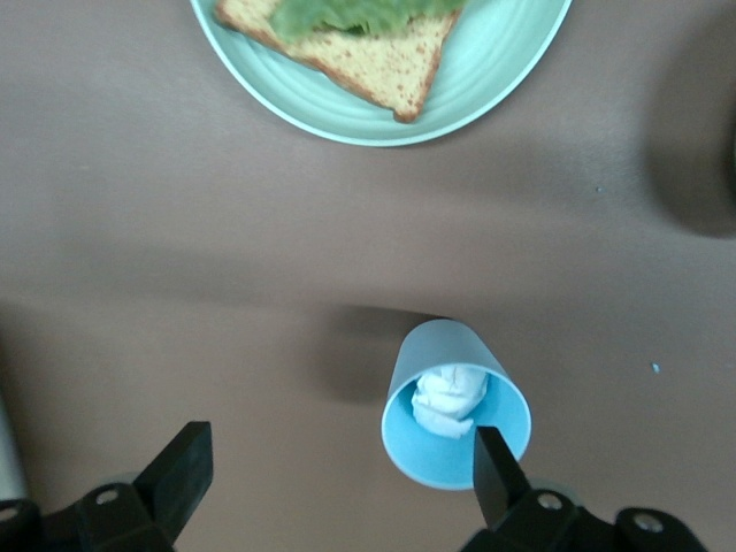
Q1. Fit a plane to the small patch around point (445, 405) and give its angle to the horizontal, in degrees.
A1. 5

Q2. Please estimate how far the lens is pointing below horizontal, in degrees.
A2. 72

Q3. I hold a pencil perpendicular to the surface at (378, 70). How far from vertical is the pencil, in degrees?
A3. 1

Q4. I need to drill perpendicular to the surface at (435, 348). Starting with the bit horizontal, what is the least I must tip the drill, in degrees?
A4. 6

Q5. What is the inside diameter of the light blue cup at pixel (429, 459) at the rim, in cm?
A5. 7.4

